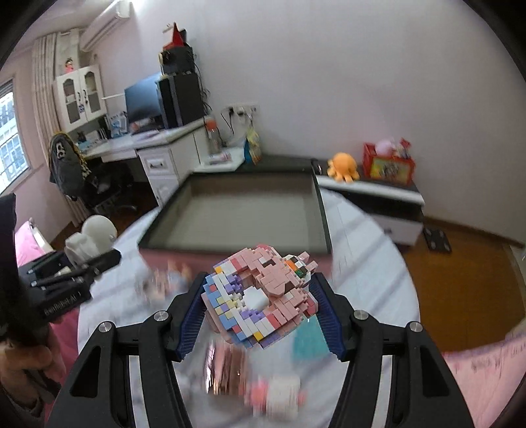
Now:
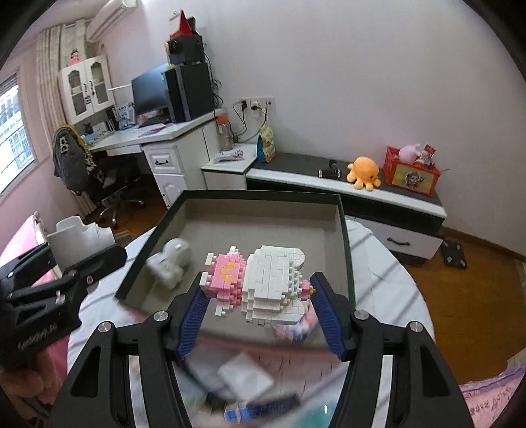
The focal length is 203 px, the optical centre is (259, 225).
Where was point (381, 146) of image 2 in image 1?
[359, 144]
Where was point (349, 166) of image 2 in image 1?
[329, 162]
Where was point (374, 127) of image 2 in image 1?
[351, 127]
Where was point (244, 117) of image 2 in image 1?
[231, 123]
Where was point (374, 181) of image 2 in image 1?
[353, 174]
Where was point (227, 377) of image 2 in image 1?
hidden
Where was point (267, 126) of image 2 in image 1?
[253, 130]
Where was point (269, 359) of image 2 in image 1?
hidden
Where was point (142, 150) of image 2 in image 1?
[137, 154]
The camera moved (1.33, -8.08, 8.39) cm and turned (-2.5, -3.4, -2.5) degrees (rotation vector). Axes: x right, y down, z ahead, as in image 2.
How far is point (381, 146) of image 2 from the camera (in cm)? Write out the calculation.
In image 1: (359, 144)
Lens distortion: too large to triangulate
Estimated depth ≈ 102.1 cm
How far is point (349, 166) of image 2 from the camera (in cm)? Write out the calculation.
In image 1: (329, 162)
Lens distortion: too large to triangulate
Estimated depth ≈ 102.2 cm
